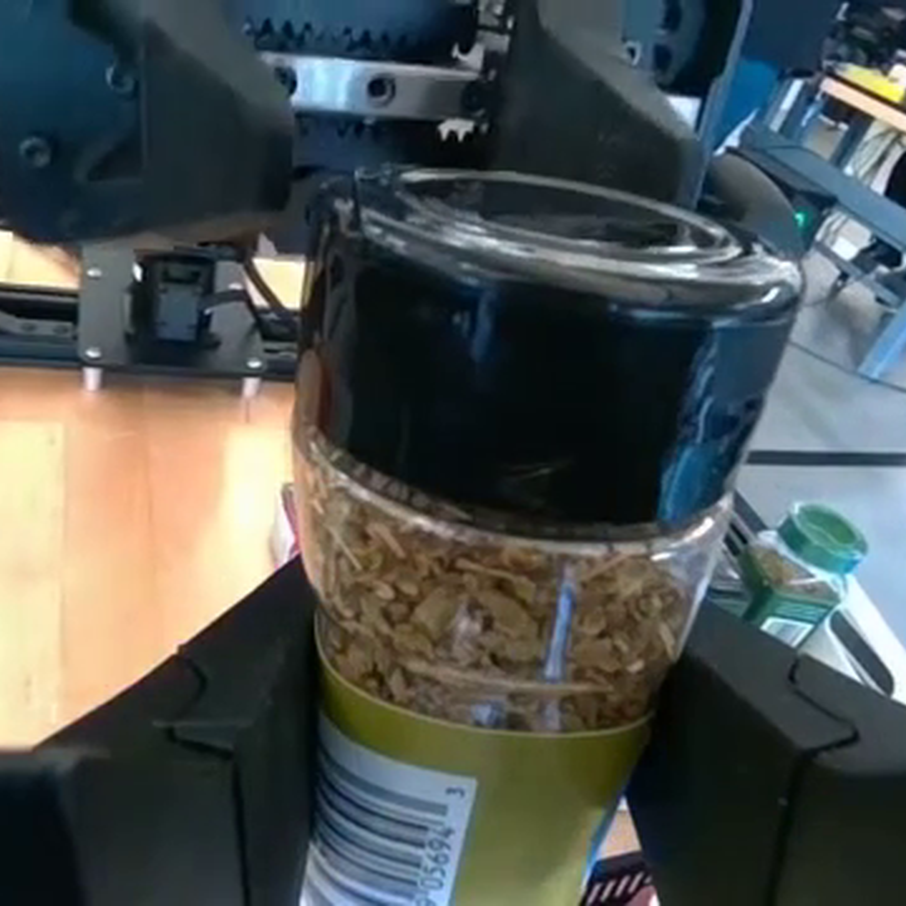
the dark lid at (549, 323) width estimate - 3.9 cm
